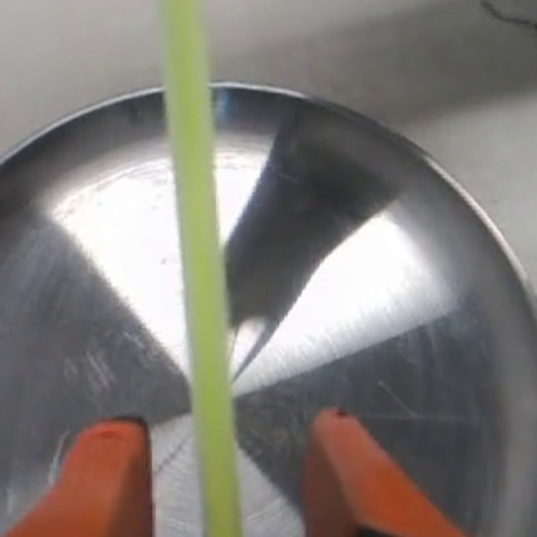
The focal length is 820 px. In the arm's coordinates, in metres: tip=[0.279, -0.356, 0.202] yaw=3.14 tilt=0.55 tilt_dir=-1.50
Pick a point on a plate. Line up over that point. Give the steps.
Plate: at (19, 338)
Where the gripper would land: (244, 433)
Error right in the picture ≈ -0.091 m
Error up in the picture ≈ 0.037 m
Picture right, in the arm's axes = (cos(yaw), sin(yaw)) = (cos(3.14), sin(3.14)) = (-1.000, 0.002)
Picture up, in the arm's axes = (-sin(yaw), cos(yaw)) = (-0.002, -1.000)
Move = error right × picture right + error up × picture up = -0.091 × (-1.000, 0.002) + 0.037 × (-0.002, -1.000) = (0.091, -0.037) m
New position = tip + move = (0.279, -0.356) + (0.091, -0.037) = (0.370, -0.393) m
Length of the move = √(0.091² + (-0.037)²) = 0.098 m
Lined up before the move (within 0.02 m)? 0.098 ≥ 0.02, so no
